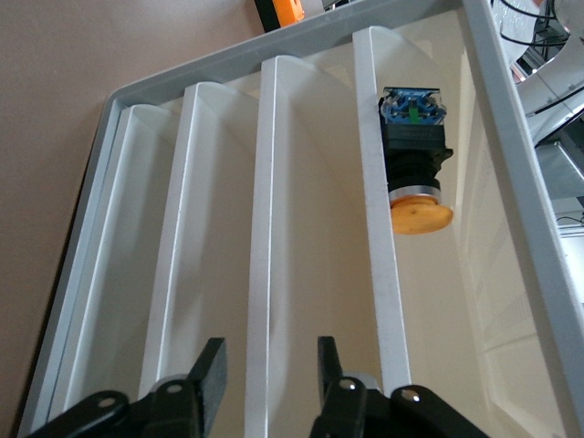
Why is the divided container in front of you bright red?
It isn't red; the divided container is grey and off-white.
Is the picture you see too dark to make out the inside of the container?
No, the lighting is bright enough to see the inside of the container clearly.
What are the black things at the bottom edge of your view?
Gripper fingers
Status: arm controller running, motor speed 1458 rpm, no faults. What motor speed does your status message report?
1458 rpm
what depth is the drawer at (264, 228) at
Use centimetres.
19.8
